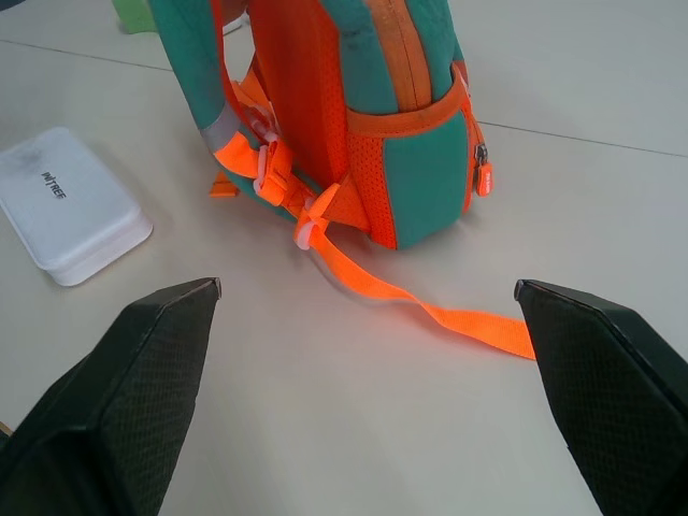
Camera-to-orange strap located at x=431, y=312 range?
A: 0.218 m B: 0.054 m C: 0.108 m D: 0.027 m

A: 0.218 m

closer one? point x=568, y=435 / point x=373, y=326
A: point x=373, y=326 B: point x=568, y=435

B: point x=568, y=435

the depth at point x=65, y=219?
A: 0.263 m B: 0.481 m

A: 0.263 m

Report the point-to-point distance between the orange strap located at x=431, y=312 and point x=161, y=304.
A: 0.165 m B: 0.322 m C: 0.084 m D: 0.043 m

A: 0.165 m

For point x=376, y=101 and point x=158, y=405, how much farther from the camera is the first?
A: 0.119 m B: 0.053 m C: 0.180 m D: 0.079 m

A: 0.119 m

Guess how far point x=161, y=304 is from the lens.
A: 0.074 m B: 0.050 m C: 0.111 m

A: 0.074 m

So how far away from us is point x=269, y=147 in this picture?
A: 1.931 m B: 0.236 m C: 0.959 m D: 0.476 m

B: 0.236 m

